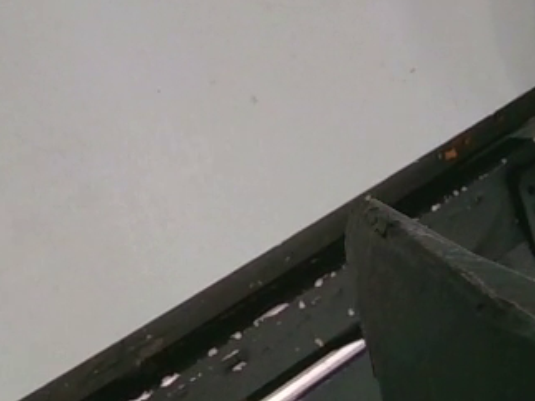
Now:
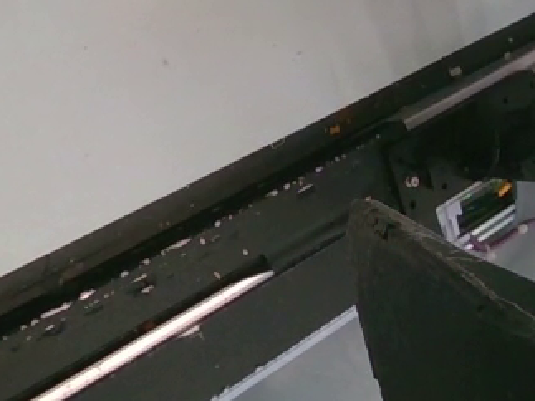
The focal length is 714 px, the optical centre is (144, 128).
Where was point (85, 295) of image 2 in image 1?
[167, 381]
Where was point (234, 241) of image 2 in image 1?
[338, 300]
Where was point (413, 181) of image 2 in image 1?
out of view
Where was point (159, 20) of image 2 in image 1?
[245, 49]
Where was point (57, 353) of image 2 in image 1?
out of view
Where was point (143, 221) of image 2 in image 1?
[232, 288]
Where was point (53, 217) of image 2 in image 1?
[128, 296]
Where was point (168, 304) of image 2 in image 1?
[263, 380]
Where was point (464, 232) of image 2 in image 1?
out of view
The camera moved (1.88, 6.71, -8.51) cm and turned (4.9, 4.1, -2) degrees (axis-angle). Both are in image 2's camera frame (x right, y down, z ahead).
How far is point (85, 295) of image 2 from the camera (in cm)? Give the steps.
Match in image 1: (167, 381)
Lens distortion: small
Corrected for the turn = (167, 381) rotated by (-4.9, -4.1, 2) degrees = (106, 452)
Shift in y = 452 − 295 = 157 px
Pixels from centre = 452 − 128 = 324 px
Depth = (focal length × move down − pixels from centre × move ahead) ÷ shift = (714 × 6.71 − 324 × (-8.51)) ÷ 157 = (4790.94 − (-2757.24)) ÷ 157 = 7548.18 ÷ 157 = 48.1 cm
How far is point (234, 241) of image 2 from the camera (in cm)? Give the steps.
Match in image 1: (338, 300)
Lens distortion: small
Corrected for the turn = (338, 300) rotated by (-4.9, -4.1, 2) degrees = (281, 369)
Shift in y = 369 − 241 = 128 px
Pixels from centre = 369 − 128 = 241 px
Depth = (focal length × move down − pixels from centre × move ahead) ÷ shift = (714 × 6.71 − 241 × (-8.51)) ÷ 128 = (4790.94 − (-2050.91)) ÷ 128 = 6841.85 ÷ 128 = 53.5 cm
